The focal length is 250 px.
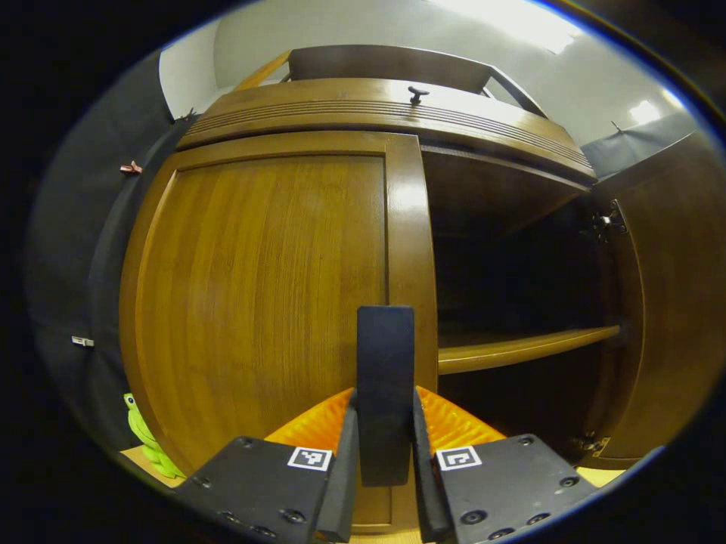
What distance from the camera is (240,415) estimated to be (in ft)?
0.404

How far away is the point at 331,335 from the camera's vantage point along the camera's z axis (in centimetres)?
14.3

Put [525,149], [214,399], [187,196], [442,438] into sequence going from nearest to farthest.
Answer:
[442,438], [214,399], [187,196], [525,149]

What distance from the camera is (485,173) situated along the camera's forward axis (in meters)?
0.221

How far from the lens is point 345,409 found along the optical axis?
106 millimetres

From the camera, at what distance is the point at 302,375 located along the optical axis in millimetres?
135

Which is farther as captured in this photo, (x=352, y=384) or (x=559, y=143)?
(x=559, y=143)

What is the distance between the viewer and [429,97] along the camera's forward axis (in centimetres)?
21.5

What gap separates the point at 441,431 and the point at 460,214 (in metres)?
0.338

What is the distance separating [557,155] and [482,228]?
0.215 m

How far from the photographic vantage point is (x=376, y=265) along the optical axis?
15.4cm

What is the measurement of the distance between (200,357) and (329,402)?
9.9 centimetres

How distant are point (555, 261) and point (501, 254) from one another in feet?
0.518

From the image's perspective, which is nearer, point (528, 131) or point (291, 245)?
point (291, 245)

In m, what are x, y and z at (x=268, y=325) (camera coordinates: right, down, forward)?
(-0.060, 0.038, 0.142)

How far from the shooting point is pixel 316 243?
0.157 meters

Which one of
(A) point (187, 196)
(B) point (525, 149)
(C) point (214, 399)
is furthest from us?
(B) point (525, 149)

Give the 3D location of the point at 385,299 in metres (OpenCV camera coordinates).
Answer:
(0.014, 0.020, 0.150)

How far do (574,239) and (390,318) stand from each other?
0.360m

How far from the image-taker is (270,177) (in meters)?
0.168

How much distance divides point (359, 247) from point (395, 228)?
1.10 inches

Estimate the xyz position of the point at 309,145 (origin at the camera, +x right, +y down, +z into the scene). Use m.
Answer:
(-0.047, -0.122, 0.177)

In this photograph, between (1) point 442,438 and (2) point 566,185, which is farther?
(2) point 566,185
